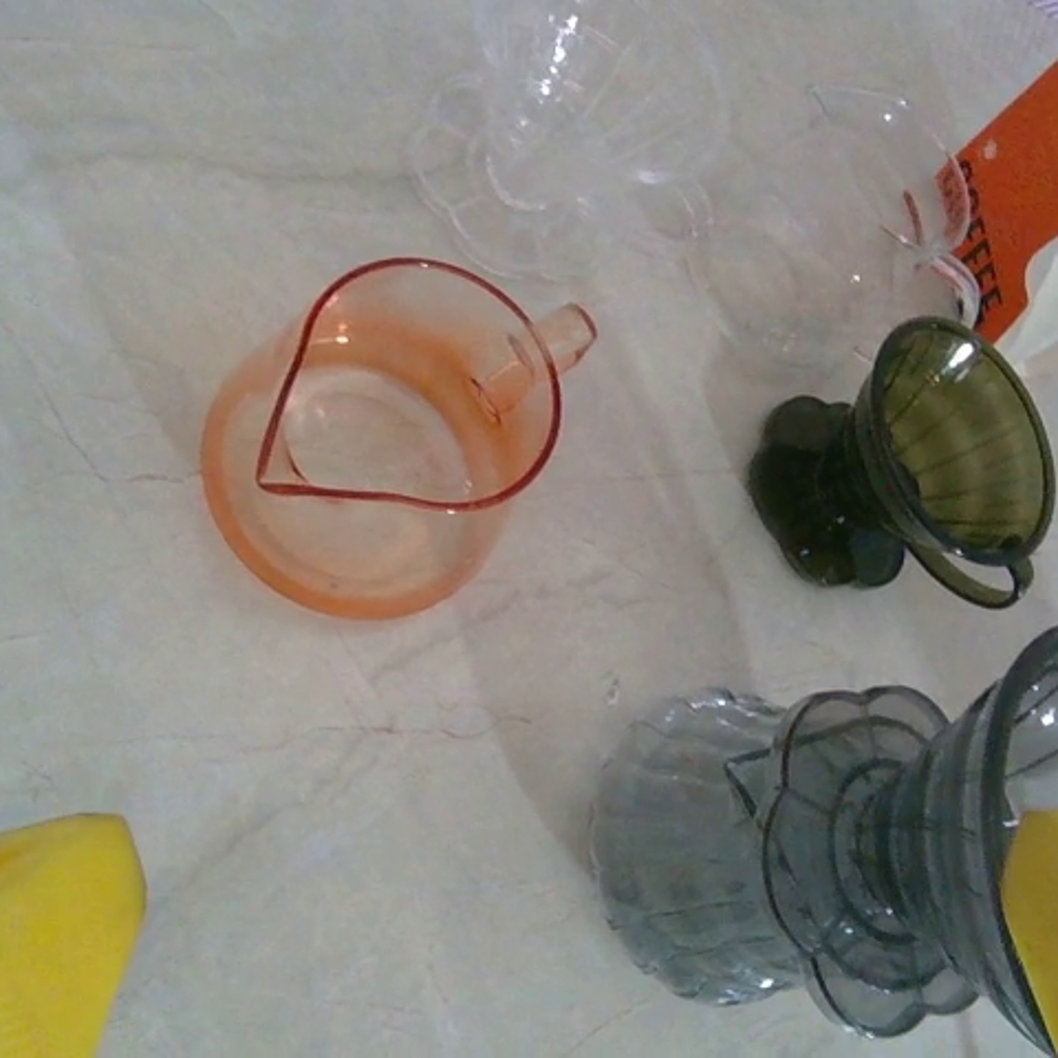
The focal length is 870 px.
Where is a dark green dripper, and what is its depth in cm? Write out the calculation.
Pixel: (933, 468)
Edges: (763, 434), (1051, 475)
Apparent size = sqrt((1051 - 763)^2 + (475 - 434)^2) = 291 px
Actual size: about 12.2 cm
Distance from the camera = focal length * actual size / apparent size = 870 * 12.2 / 291 = 36.5 cm
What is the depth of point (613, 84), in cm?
42.2
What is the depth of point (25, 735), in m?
0.240
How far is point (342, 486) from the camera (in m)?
0.303
